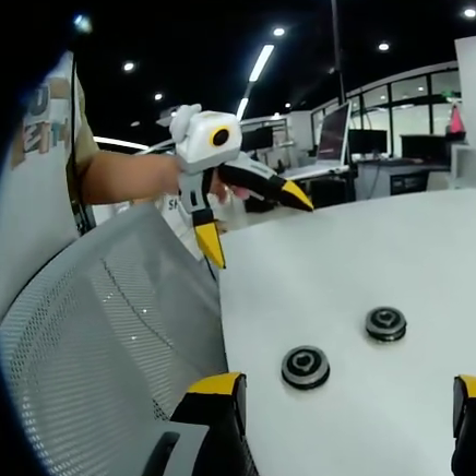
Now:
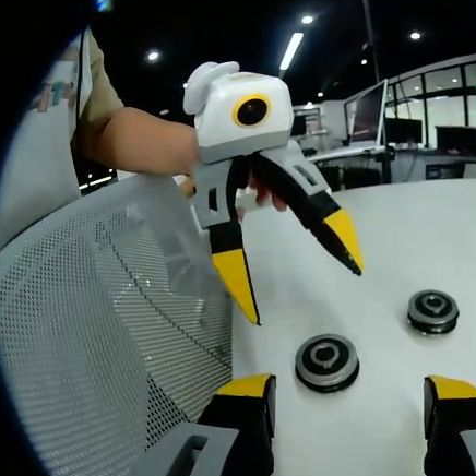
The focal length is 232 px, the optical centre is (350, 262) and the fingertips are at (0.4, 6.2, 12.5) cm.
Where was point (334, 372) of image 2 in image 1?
[311, 374]
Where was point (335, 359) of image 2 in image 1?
[311, 364]
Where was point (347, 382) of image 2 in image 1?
[321, 381]
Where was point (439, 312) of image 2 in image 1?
[390, 324]
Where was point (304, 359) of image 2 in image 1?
[288, 365]
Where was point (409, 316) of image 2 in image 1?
[366, 328]
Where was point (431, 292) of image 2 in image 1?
[384, 308]
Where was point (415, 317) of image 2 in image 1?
[371, 329]
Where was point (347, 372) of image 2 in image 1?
[321, 373]
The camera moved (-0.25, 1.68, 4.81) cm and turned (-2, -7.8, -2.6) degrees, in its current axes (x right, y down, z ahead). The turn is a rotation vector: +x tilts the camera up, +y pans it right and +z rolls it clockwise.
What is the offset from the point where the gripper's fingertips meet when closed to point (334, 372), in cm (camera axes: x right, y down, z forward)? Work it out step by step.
Match in image 1: (311, 374)
Lens distortion: too large to triangulate
Estimated depth ≈ 13.2 cm
Right of the camera ≈ -1.0 cm
Down from the camera ≈ 6.8 cm
Offset = (right, down, depth) - fingertips = (-1.0, 6.8, 13.2) - (0.4, 6.2, 12.5) = (-1.4, 0.6, 0.7) cm
Between the fingers? maybe
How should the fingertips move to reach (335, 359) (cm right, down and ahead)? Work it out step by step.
Match in image 1: (311, 364)
Lens distortion: small
With the camera's turn undone = (311, 364) rotated by (2, 7.8, 2.6) degrees = (339, 352)
Parallax in y = 352 - 359 = -7 px, too small to triangulate
Estimated depth ≈ 13.9 cm
Right of the camera ≈ -0.9 cm
Down from the camera ≈ 6.2 cm
Offset = (right, down, depth) - fingertips = (-0.9, 6.2, 13.9) - (0.4, 6.2, 12.5) = (-1.3, 0.0, 1.4) cm
Between the fingers? maybe
